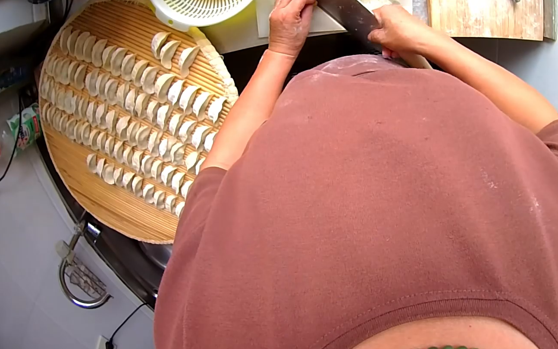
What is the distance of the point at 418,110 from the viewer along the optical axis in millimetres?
177

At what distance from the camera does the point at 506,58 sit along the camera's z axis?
0.528 m

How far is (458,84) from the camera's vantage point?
0.176m

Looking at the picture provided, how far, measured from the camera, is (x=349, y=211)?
0.163 m

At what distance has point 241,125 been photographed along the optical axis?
1.218 feet

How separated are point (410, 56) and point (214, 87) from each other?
344mm

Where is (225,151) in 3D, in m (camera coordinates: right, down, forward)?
(-0.072, -0.030, 0.354)

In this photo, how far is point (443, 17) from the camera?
1.208 feet

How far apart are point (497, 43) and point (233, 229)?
89.7 centimetres

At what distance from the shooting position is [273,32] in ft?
1.257

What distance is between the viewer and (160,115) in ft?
1.568

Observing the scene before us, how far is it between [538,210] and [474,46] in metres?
0.797

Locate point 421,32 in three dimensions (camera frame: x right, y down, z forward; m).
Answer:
(0.179, -0.187, 0.274)

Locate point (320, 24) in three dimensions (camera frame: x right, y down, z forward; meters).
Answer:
(0.065, -0.271, 0.423)

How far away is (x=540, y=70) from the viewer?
397mm

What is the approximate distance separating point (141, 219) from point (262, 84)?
0.507 meters

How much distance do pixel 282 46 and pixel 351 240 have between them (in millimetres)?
343

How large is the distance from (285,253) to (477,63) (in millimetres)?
315
